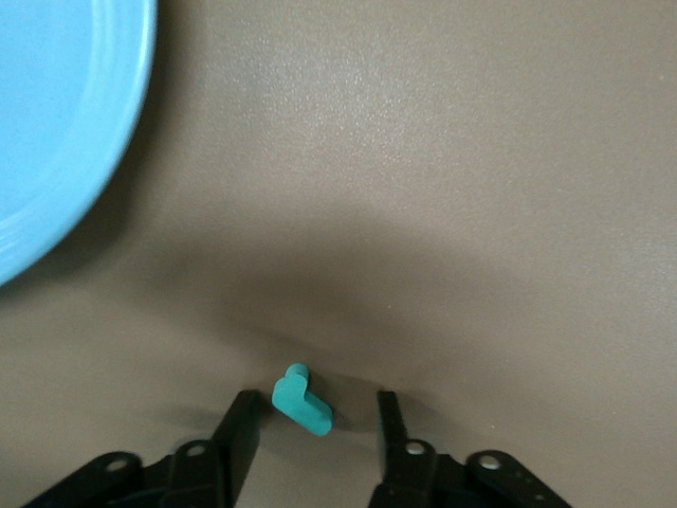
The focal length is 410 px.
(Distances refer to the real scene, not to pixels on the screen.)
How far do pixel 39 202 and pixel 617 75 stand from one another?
192 mm

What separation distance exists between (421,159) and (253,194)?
6.0 cm

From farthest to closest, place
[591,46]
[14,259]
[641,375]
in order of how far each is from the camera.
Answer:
[641,375], [591,46], [14,259]

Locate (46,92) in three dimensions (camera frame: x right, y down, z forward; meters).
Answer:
(-0.092, -0.052, 0.126)

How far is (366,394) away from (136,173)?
0.376 ft

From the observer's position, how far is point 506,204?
0.479ft

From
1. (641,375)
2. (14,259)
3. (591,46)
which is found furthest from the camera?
(641,375)

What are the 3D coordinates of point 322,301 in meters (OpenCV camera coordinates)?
(-0.007, 0.015, 0.150)

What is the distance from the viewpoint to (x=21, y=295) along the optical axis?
0.144 meters

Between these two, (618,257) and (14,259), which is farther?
(618,257)

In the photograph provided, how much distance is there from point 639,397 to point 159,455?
0.625 feet

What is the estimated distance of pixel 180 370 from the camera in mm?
152

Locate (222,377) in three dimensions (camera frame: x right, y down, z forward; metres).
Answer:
(-0.045, 0.045, 0.154)

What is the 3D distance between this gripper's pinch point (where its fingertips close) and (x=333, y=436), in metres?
0.011

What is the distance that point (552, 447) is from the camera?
0.164 meters

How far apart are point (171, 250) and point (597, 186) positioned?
0.503 feet

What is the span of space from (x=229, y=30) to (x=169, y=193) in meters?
0.057

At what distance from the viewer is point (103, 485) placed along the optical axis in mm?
99

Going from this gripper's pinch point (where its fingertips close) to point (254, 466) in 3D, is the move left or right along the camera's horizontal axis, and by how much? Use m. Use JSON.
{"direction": "left", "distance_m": 0.024}

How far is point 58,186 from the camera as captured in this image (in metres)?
0.121

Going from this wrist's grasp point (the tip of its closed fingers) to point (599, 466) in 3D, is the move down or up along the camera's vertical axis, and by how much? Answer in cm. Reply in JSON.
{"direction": "down", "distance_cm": 2.3}

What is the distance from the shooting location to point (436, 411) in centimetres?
15.9

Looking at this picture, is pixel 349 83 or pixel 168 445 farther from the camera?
pixel 168 445

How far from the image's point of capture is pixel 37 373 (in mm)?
150

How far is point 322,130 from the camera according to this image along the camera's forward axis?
13.9cm

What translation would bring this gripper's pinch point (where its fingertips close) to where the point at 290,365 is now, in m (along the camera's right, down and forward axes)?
(-0.009, -0.022, -0.011)
